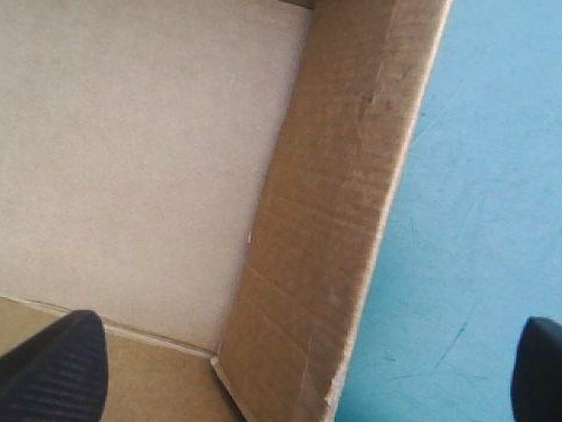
Q1. Where along the depth axis is the spot at (50, 117), counting from the camera? Roughly is fine. Say it as you would aloud.
A1. Thirty centimetres.

Q2. what depth is the spot at (45, 283) at
Roughly is fine. Say it as you would aloud.
A2. Thirty centimetres.

Q3. Distance between the spot at (45, 283) and the spot at (204, 249) please
Roughly is fine. Say it as you would aloud.
A3. Eight centimetres.

Q4. For this image, determine the depth of the spot at (204, 249). Roughly is fine. Say it as you would aloud.
A4. Twenty-nine centimetres.

Q5. Quick one: depth of the spot at (517, 22)? Roughly is fine. Say it as you would aloud.
A5. Twenty-eight centimetres.

Q6. Please tell me the depth of the spot at (196, 276) as seen from the camera. Roughly is fine. Say it as you would aloud.
A6. Twenty-nine centimetres.

Q7. I'd like the distance from the camera to the spot at (231, 246). Roughly is fine. Say it as you would aloud.
A7. Twenty-nine centimetres.

Q8. Find out if the spot at (8, 289) is farther than 60 centimetres from the camera
A8. No.

